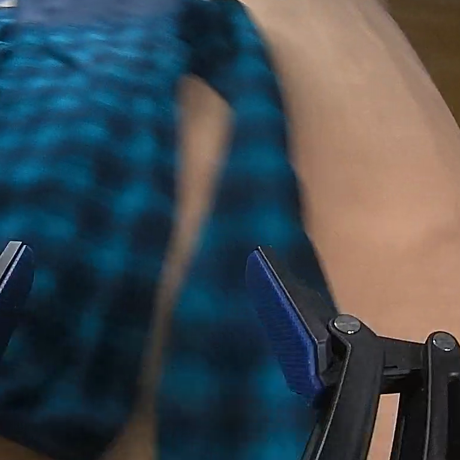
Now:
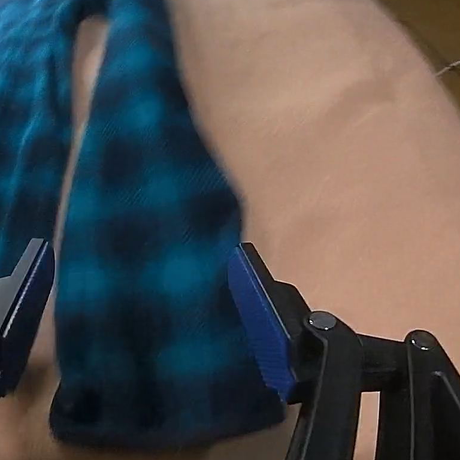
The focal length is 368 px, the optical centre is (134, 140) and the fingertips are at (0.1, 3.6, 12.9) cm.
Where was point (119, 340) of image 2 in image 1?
[221, 439]
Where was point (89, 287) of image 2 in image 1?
[197, 390]
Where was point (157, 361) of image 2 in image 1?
[249, 457]
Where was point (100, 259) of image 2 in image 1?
[211, 366]
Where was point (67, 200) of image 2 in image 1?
[176, 297]
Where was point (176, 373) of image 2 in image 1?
out of view
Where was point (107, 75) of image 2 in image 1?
[227, 164]
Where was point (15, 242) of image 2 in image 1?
[113, 322]
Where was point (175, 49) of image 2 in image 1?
[290, 148]
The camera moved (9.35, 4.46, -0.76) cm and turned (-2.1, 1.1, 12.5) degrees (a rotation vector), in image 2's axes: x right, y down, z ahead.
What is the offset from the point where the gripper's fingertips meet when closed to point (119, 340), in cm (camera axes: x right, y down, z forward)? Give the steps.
In image 1: (221, 439)
Lens distortion: too large to triangulate
Depth ≈ 17.7 cm
Right of the camera ≈ -0.8 cm
Down from the camera ≈ 10.8 cm
From the fingertips = (right, down, depth) - fingertips = (-0.8, 10.8, 17.7) - (0.1, 3.6, 12.9) = (-0.9, 7.2, 4.8) cm
Is that point where the fingertips would close? no
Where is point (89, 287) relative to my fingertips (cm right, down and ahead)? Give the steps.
In image 1: (197, 390)
Lens distortion: too large to triangulate
Depth ≈ 20.3 cm
Right of the camera ≈ -2.6 cm
Down from the camera ≈ 8.7 cm
From the fingertips = (right, down, depth) - fingertips = (-2.6, 8.7, 20.3) - (0.1, 3.6, 12.9) = (-2.7, 5.1, 7.4) cm
Is that point where the fingertips would close? no
